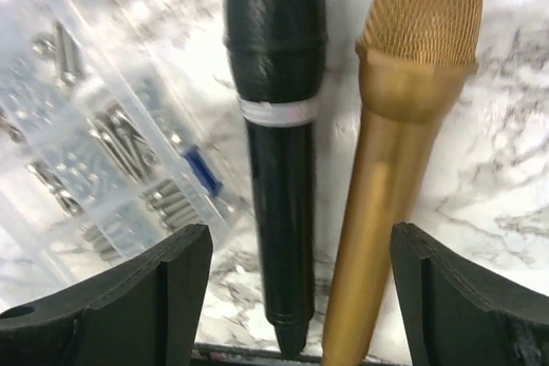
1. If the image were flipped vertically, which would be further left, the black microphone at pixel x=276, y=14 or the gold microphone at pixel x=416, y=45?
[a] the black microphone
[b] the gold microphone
[a] the black microphone
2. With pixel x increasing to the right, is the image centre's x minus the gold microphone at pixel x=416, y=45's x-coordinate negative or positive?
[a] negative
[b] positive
[a] negative
